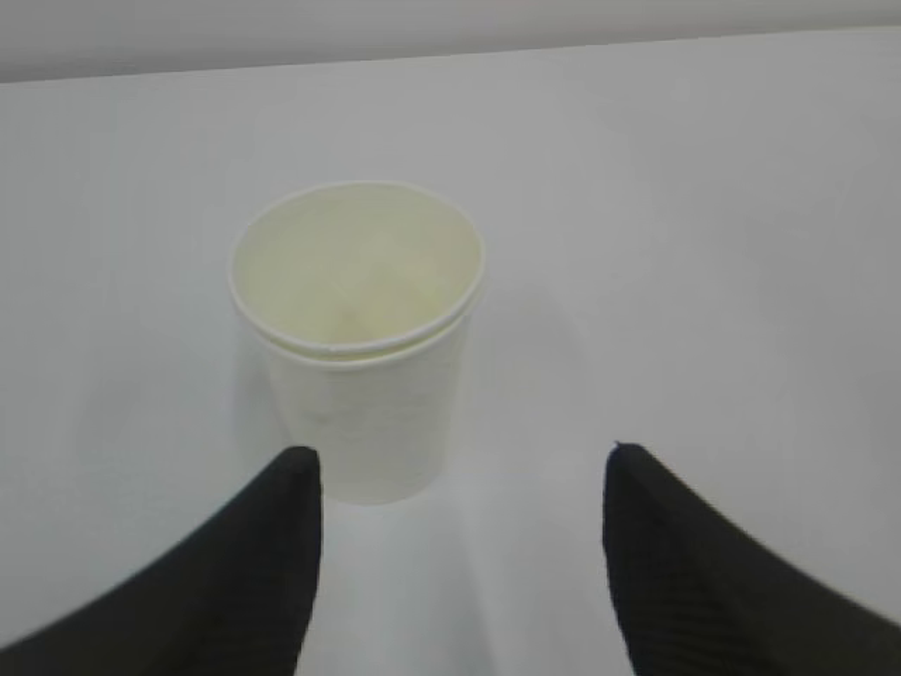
Input: What's the distance from the claw tips to the paper cup, in inches?
Output: Looks like 4.9 inches.
